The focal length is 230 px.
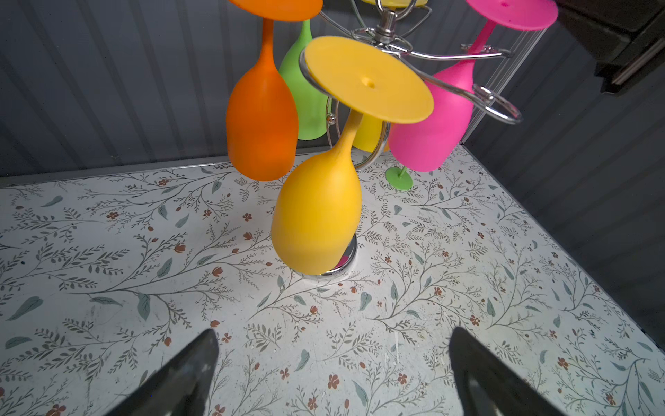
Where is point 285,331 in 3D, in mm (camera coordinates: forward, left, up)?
(347, 70, -172)

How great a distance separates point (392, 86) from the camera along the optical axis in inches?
5.09

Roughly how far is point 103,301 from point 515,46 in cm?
104.3

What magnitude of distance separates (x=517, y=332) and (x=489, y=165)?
0.542 metres

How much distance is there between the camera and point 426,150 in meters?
0.282

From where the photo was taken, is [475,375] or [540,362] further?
[540,362]

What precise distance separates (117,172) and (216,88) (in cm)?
23.8

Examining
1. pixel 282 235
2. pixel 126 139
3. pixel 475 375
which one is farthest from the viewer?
pixel 126 139

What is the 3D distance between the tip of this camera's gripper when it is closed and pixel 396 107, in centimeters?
10.7

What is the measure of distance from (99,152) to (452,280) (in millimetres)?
721

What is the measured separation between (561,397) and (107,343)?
67.6 centimetres

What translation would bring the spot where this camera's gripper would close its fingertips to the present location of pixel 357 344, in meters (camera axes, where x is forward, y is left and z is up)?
(0.265, -0.039, -0.145)

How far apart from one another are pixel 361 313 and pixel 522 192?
663 millimetres

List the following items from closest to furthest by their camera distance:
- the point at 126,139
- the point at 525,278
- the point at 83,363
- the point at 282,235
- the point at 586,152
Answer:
the point at 282,235, the point at 83,363, the point at 126,139, the point at 525,278, the point at 586,152

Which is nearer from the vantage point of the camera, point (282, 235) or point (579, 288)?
point (282, 235)

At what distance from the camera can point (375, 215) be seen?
0.521m

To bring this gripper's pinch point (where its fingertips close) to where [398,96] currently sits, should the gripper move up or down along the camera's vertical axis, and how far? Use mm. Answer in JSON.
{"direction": "up", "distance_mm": 107}

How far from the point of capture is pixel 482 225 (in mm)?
578

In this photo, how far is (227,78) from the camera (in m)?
0.435

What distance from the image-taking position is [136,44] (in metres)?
0.352

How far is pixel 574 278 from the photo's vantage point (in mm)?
539

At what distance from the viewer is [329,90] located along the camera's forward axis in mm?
107

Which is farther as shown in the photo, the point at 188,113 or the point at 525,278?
the point at 525,278

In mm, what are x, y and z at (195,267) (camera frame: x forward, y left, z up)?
(372, 220, -88)

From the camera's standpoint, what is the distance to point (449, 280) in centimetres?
46.4

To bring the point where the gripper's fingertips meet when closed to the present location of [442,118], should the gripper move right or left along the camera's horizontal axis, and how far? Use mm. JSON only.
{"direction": "right", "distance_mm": 118}

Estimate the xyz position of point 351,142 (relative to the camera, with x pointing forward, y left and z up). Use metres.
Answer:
(0.160, -0.012, 0.042)
